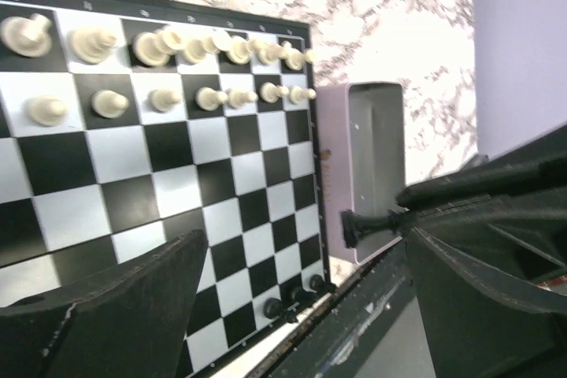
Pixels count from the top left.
<question>The distance from the gripper fingertips to the board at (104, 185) is what?</question>
<answer>about 13.7 cm</answer>
